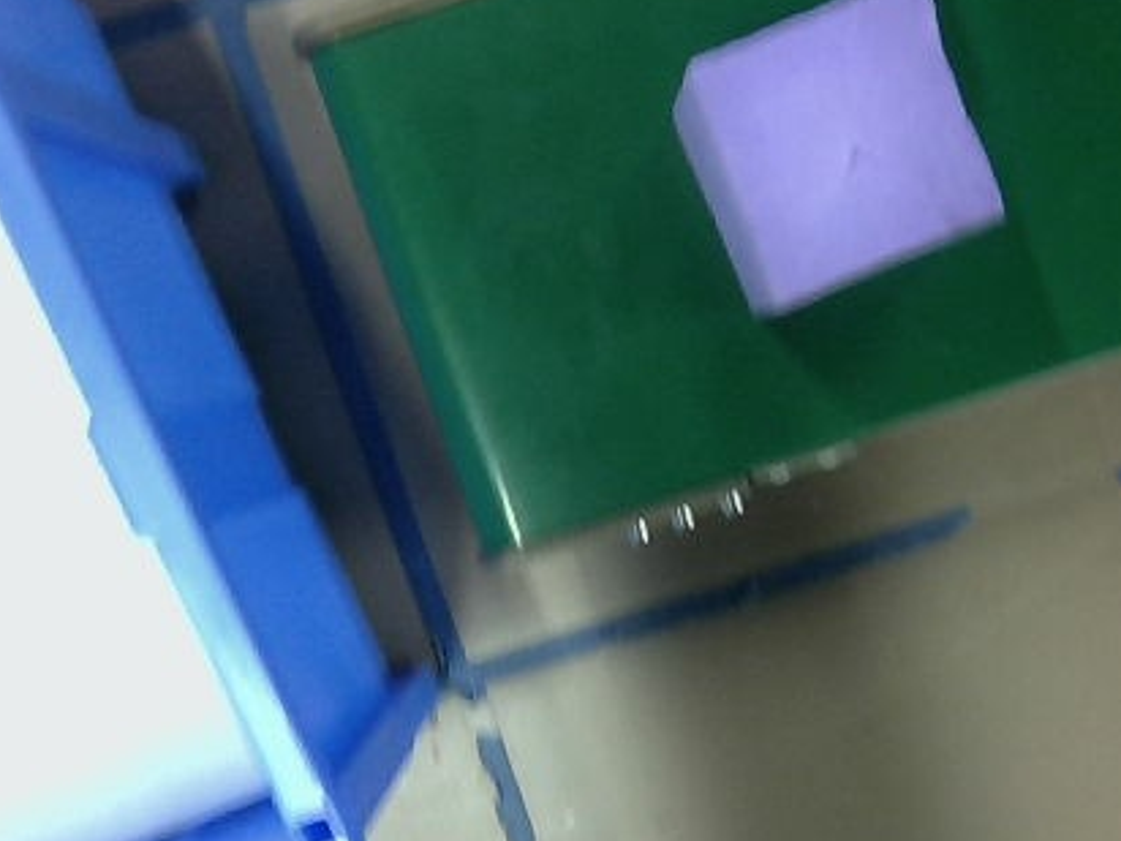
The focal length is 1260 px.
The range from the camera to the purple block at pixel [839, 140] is 32.5 cm.
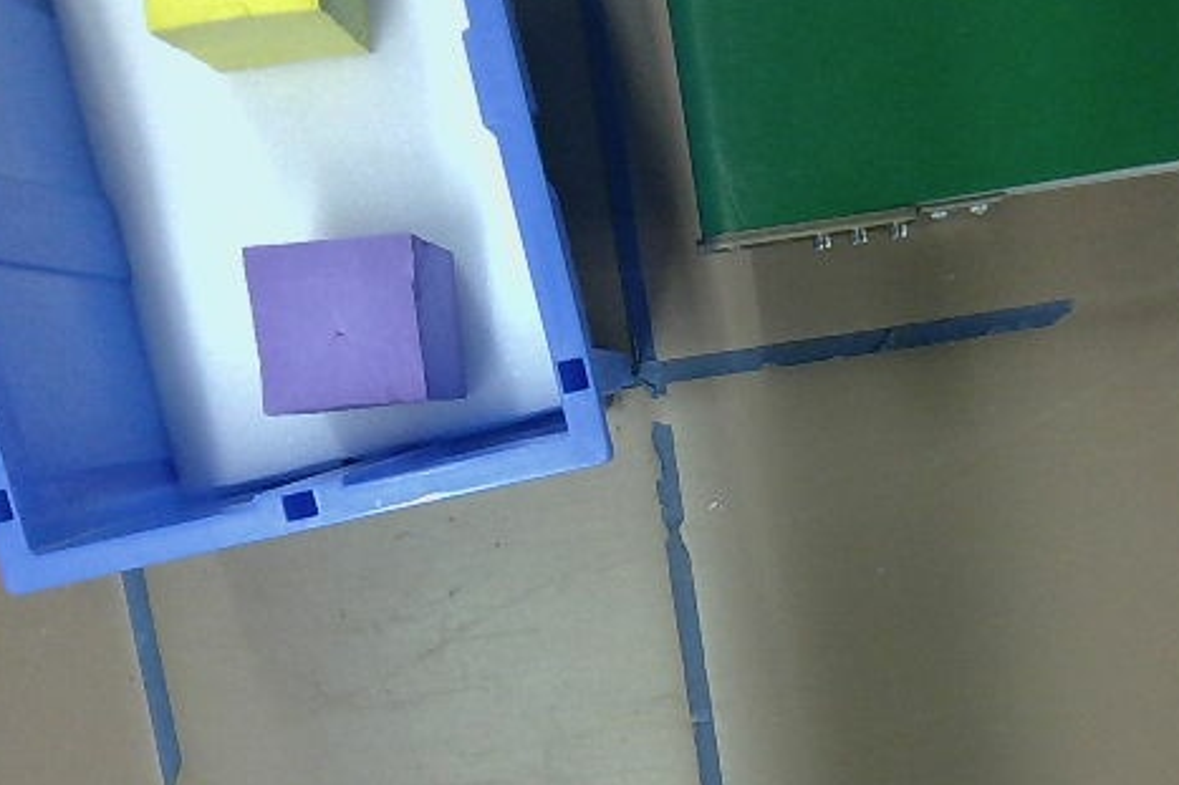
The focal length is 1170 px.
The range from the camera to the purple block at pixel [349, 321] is 41.1 cm.
